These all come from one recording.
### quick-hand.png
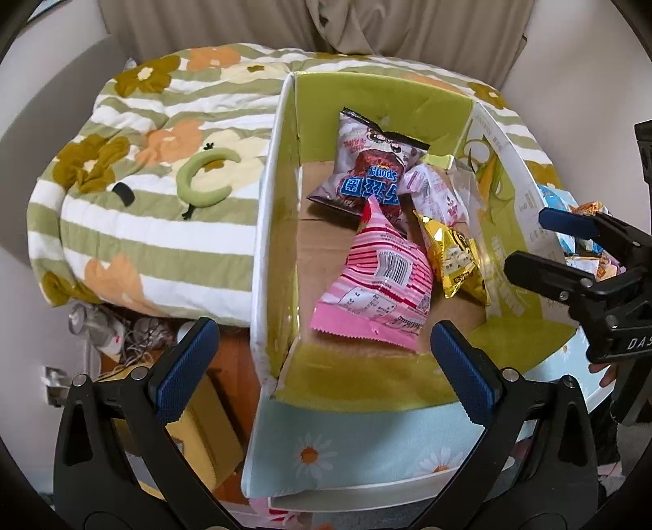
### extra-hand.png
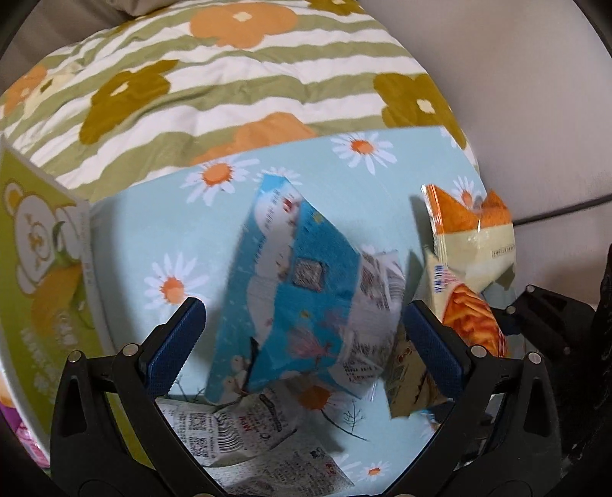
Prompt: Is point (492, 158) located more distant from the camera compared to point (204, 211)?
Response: yes

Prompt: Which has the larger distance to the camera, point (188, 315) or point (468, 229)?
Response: point (468, 229)

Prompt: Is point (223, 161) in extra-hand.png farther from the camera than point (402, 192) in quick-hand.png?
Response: no

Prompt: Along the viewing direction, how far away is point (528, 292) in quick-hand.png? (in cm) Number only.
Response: 19.2

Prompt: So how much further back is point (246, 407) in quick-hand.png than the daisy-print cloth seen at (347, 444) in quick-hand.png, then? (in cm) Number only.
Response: 57.3

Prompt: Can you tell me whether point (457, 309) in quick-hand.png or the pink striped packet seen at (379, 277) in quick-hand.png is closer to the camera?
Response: pink striped packet seen at (379, 277) in quick-hand.png

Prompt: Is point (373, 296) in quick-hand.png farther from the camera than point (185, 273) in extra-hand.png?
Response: yes

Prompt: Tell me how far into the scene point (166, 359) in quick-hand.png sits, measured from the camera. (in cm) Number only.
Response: 6.9

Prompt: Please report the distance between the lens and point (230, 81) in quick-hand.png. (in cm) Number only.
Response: 71.1

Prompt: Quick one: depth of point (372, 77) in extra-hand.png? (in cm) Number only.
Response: 47.0

